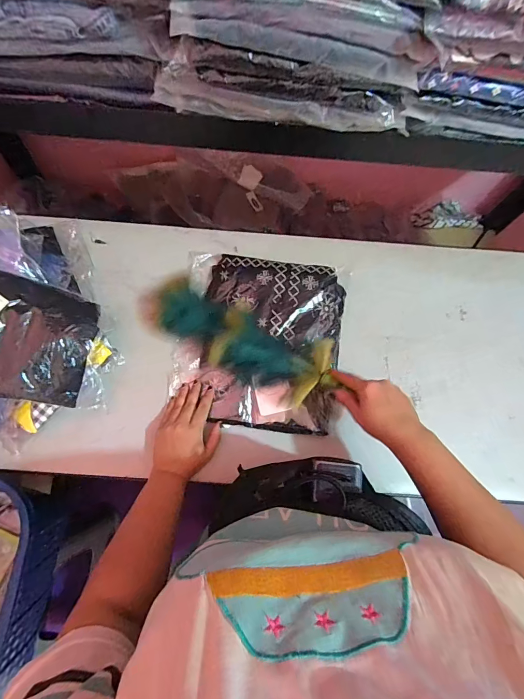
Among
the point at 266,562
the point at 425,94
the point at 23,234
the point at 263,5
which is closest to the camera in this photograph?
the point at 266,562

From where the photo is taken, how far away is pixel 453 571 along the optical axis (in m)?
0.237

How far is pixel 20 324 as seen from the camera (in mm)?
473

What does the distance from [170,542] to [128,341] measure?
0.324 metres

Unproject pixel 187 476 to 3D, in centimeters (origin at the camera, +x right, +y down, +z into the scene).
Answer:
(-11.0, 18.6, 50.7)

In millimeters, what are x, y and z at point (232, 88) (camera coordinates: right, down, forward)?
(-38, -312, 459)

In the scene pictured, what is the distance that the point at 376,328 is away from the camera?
2.100ft

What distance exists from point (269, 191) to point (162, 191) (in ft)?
1.029

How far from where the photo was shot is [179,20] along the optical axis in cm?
38.6

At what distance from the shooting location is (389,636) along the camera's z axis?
20.3 cm

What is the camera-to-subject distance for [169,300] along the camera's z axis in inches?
24.24

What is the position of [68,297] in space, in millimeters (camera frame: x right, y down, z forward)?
(-282, -73, 511)

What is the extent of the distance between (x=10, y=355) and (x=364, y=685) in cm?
50.8

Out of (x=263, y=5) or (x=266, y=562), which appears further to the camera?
(x=263, y=5)

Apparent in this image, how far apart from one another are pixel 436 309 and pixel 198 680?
25.37 inches

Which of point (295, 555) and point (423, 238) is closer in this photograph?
point (295, 555)

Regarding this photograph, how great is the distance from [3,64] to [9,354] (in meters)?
0.351

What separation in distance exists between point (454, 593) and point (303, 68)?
0.514m

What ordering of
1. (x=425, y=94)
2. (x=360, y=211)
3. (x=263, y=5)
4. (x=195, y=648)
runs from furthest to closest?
(x=360, y=211) → (x=425, y=94) → (x=263, y=5) → (x=195, y=648)

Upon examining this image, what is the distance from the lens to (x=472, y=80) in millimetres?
447

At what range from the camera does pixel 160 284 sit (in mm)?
617

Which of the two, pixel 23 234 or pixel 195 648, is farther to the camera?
pixel 23 234

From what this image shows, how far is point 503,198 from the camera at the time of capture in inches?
44.58
